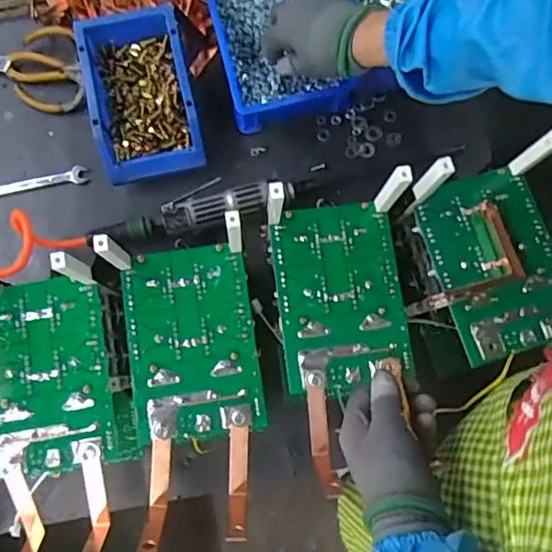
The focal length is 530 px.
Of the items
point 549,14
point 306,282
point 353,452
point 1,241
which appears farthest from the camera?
point 1,241

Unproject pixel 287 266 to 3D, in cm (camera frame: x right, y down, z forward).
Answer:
(1.1, -0.8, 48.7)

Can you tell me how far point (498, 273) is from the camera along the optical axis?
0.489m

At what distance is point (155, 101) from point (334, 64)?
0.701 ft

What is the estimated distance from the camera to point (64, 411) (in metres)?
0.459

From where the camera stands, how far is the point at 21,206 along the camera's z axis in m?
0.620

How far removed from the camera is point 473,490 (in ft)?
1.440

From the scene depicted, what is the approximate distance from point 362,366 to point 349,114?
1.057 ft

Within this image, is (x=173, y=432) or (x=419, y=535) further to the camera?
(x=173, y=432)

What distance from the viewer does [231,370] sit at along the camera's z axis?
0.470 meters

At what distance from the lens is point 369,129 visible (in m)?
0.646

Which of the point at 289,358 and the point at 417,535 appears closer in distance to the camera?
the point at 417,535

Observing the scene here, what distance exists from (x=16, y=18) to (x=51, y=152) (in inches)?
6.80

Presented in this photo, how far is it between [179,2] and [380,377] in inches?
20.30

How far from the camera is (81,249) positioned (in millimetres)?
586

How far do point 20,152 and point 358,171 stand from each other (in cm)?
41.2

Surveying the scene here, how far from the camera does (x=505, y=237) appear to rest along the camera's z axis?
48.7cm

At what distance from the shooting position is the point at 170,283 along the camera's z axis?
0.480 metres

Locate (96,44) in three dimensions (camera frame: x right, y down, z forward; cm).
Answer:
(-20.8, -26.8, 60.8)

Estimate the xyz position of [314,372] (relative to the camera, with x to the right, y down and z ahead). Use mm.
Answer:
(33, 84, 466)

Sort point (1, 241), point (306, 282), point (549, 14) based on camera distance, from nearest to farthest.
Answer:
1. point (549, 14)
2. point (306, 282)
3. point (1, 241)

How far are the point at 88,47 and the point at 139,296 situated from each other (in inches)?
12.11
